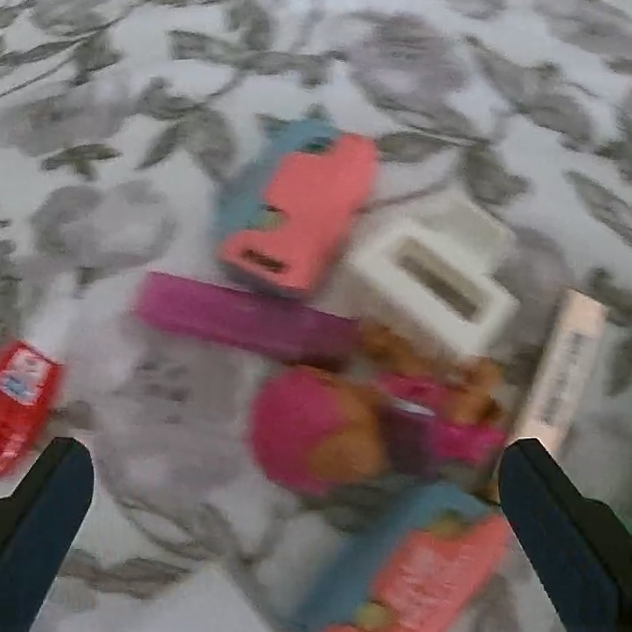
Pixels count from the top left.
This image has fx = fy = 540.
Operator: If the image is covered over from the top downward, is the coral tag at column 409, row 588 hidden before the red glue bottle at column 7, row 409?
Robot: No.
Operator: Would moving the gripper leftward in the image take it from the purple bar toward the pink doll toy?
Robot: No.
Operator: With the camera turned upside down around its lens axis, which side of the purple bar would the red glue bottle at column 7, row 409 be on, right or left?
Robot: Right.
